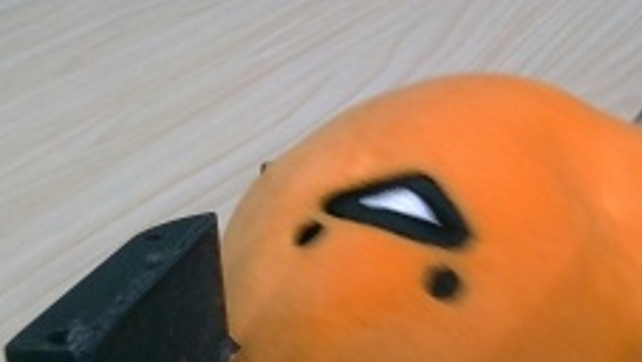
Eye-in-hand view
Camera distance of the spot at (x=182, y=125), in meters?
0.312 metres

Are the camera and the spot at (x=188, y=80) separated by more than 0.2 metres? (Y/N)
Y

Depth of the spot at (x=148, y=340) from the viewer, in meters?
0.075 metres

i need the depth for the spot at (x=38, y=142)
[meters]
0.311 metres

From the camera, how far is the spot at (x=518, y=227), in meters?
0.107 metres

